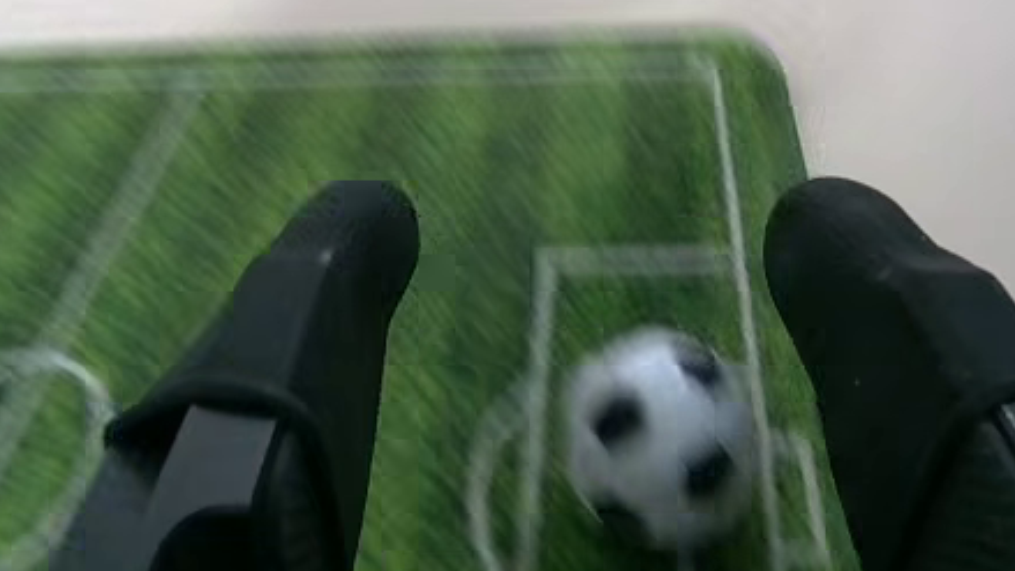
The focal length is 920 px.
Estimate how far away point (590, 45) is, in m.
0.186
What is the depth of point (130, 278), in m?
0.153
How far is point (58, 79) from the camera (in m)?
0.203
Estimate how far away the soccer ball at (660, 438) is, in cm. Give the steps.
Actual size ≈ 2.6 cm
Edges: (655, 328), (665, 548)
Size in pixels = √((665 - 655)² + (548 - 328)²) = 220 px
Distance = focal length · actual size / size in pixels = 920 · 2.6 / 220 = 10.9 cm
